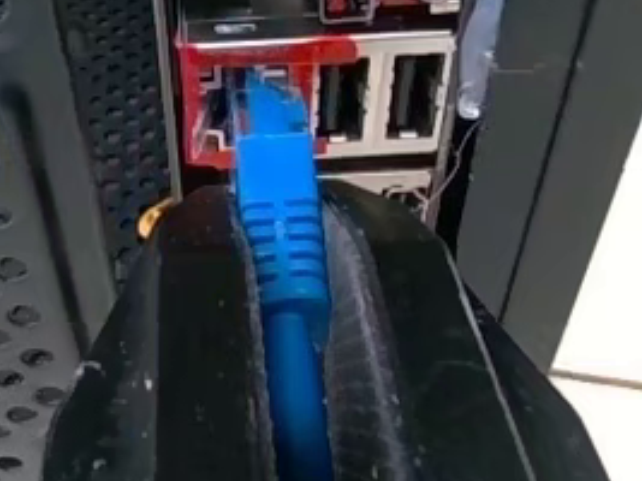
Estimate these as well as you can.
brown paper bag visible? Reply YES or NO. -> NO
which of pixel (595, 244) and pixel (611, 90) does the camera see from farther away -> pixel (595, 244)
Please tell me the depth of the port seen at (217, 111) as seen from the camera. -> around 11.7 cm
is pixel (49, 13) nearer to camera compared to pixel (414, 87)
Reply YES or NO. -> YES
